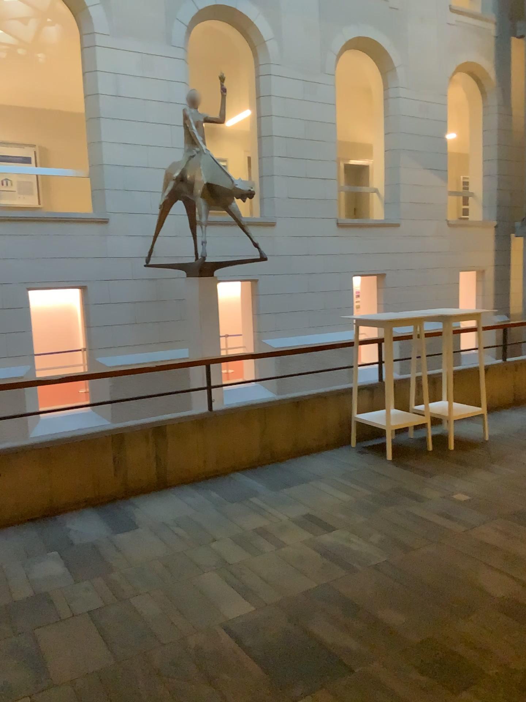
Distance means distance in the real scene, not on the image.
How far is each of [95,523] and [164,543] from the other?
1.93 feet

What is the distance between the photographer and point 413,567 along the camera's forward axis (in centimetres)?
304

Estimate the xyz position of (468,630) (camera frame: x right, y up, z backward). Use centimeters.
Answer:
(89, -123, -250)

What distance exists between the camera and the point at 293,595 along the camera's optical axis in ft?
9.28

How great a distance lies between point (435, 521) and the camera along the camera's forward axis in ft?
11.8

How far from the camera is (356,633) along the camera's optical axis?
2.51 m

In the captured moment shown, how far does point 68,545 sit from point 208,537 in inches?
32.4

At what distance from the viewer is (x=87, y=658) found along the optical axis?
241cm

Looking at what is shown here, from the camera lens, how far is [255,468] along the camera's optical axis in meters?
4.82

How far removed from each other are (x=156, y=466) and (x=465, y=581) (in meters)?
2.38

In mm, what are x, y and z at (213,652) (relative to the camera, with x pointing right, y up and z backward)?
(-199, -1277, -2406)

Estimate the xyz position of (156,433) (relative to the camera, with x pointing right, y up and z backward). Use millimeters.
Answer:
(-802, -682, -4418)

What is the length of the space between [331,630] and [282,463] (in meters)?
2.45

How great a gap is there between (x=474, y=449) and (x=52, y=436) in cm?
343

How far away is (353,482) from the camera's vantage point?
4352 millimetres

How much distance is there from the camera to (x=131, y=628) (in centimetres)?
262

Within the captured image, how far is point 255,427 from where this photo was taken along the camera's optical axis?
488 centimetres
